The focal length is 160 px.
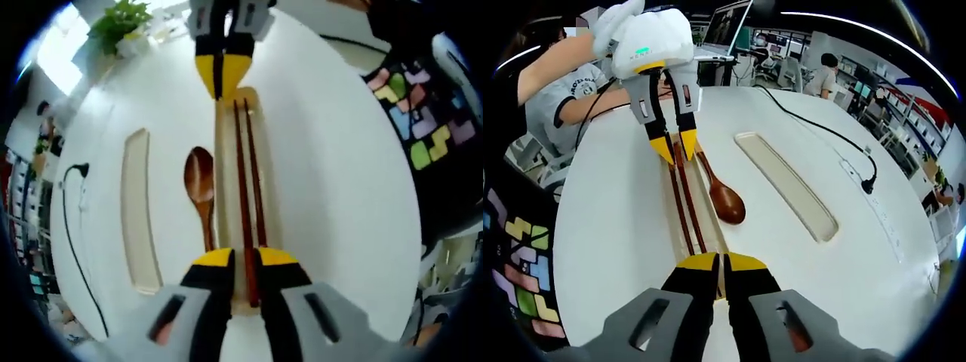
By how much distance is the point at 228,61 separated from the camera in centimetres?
10.8

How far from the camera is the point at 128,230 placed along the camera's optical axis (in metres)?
0.162

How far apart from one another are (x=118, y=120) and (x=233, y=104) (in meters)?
0.271

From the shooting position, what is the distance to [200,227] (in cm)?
15.0

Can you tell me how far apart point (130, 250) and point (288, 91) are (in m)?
0.301

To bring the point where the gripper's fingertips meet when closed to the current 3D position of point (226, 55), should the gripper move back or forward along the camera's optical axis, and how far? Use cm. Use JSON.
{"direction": "back", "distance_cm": 2.0}

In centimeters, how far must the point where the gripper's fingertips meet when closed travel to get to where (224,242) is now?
2.2

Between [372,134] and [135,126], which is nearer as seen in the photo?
[372,134]

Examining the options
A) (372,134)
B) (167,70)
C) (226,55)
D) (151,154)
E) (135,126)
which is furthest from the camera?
(167,70)

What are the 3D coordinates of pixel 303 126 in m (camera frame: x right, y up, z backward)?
(0.065, 0.060, -0.165)

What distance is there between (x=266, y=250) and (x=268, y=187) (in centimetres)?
6.1

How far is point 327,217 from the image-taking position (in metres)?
0.133

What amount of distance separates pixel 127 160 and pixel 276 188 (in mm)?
224

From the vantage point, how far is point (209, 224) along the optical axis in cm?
14.6

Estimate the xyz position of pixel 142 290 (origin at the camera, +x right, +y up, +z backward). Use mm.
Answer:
(-134, -144, -133)

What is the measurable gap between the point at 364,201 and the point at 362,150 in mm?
59

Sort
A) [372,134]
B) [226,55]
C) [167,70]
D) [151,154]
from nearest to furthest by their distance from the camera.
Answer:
[226,55] < [372,134] < [151,154] < [167,70]

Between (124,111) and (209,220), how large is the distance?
12.59 inches

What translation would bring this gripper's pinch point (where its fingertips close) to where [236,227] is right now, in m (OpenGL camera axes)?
(-0.006, 0.005, -0.018)

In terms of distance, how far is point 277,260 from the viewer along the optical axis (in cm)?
8.6

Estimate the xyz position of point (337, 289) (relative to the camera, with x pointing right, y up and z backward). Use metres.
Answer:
(0.090, -0.109, -0.108)

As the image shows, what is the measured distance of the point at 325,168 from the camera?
0.147m

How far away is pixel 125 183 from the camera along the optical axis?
18.5 cm

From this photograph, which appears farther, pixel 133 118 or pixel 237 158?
pixel 133 118

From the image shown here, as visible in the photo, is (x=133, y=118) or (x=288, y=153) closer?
(x=288, y=153)

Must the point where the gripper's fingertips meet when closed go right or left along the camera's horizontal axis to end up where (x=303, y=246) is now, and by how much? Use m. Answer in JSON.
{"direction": "right", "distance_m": 0.056}

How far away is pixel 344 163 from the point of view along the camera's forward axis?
0.475ft
